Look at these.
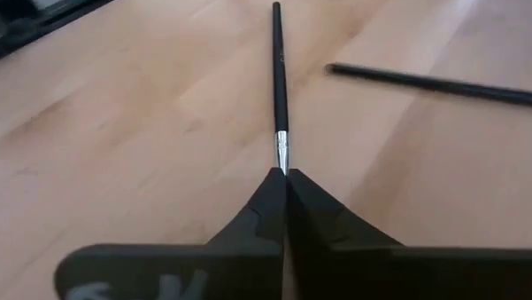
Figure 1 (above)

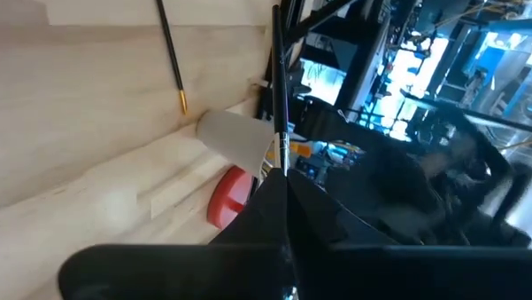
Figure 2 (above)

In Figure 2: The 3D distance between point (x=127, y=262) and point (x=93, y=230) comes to 35.3 centimeters.
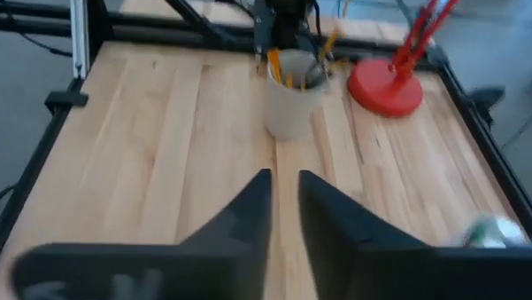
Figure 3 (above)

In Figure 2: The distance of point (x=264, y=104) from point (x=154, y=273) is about 59.0 centimeters.
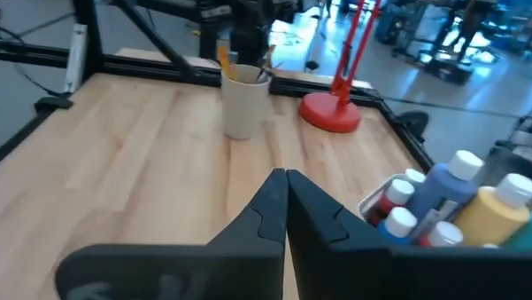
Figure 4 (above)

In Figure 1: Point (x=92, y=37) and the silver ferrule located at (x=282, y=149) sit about 12.9 centimeters from each other.
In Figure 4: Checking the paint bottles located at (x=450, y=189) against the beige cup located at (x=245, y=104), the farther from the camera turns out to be the beige cup.
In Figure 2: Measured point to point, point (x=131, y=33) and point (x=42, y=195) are 16.8 centimeters apart.
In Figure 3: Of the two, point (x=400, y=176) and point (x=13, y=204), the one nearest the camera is point (x=13, y=204).
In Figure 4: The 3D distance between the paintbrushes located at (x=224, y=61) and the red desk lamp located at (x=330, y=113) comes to 29.5 centimeters.
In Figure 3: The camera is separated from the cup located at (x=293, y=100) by 38.8 centimeters.
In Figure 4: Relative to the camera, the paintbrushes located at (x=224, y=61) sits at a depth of 45.5 centimeters.
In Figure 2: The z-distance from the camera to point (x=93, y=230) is 32.5 centimeters.
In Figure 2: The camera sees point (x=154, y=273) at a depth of 3.3 centimeters.
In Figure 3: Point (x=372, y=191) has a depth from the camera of 44.7 centimeters.
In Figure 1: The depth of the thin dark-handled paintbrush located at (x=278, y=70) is 13.7 centimeters.
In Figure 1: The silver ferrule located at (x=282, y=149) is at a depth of 11.4 centimeters.
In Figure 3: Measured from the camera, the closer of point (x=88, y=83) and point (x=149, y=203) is point (x=149, y=203).
